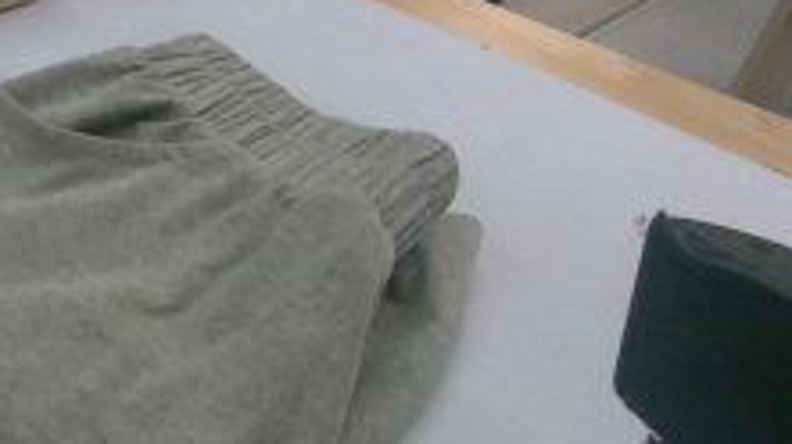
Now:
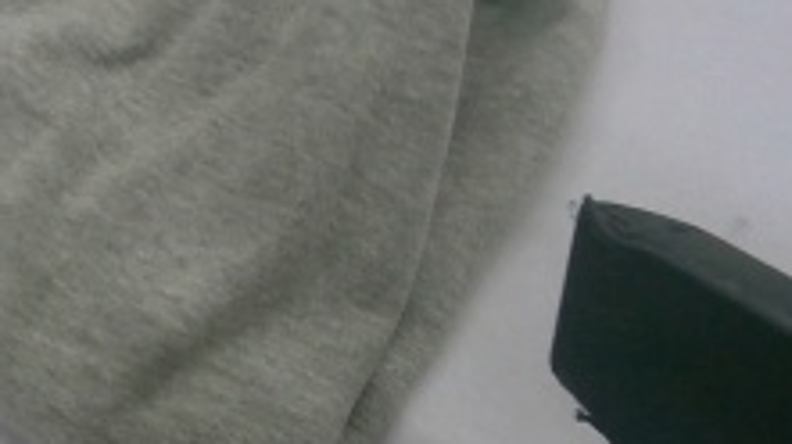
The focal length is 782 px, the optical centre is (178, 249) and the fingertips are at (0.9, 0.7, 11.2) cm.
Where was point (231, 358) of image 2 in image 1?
out of view
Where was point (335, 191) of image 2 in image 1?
[283, 408]
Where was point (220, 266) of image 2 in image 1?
out of view
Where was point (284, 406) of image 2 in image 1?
out of view
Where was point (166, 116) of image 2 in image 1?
[186, 350]
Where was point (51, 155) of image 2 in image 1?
[115, 365]
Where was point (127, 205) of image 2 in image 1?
[158, 401]
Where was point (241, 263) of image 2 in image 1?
[225, 443]
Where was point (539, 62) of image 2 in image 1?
[415, 346]
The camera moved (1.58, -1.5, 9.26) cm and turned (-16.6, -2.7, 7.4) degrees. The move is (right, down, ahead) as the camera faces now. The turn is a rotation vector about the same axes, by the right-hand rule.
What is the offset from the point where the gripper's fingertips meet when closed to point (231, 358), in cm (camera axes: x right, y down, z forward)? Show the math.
Same point in image 1: out of view, so can't triangulate
Depth ≈ 13.0 cm
Right of the camera = (x − centre x) × depth / focal length = (231 − 178) × 13.0 / 782 = 0.9 cm
Down from the camera = (y − centre y) × depth / focal length = (358 − 249) × 13.0 / 782 = 1.8 cm
From the fingertips = (right, down, depth) − fingertips = (0.9, 1.8, 13.0) − (0.9, 0.7, 11.2) = (0.0, 1.1, 1.8) cm
Between the fingers? maybe
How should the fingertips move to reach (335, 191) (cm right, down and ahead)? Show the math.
Same point in image 1: (283, 408)
Lens distortion: small
Corrected for the turn = (283, 408) rotated by (16.6, 2.7, -7.4) degrees = (324, 163)
Parallax in y = 163 − 191 = -28 px
Pixels from centre = 163 − 249 = -86 px
Depth = (focal length × move down − pixels from centre × move ahead) / parallax = (782 × (-1.5) − (-86) × 9.26) / (-28) = (-1173 − (-796.36)) / (-28) = -376.64 / (-28) = 13.5 cm
Right of the camera = (x − centre x) × depth / focal length = (335 − 178) × 13.5 / 782 = 2.7 cm
Down from the camera = (y − centre y) × depth / focal length = (191 − 249) × 13.5 / 782 = -1.0 cm
From the fingertips = (right, down, depth) − fingertips = (2.7, -1.0, 13.5) − (0.9, 0.7, 11.2) = (1.8, -1.7, 2.3) cm
Between the fingers? no
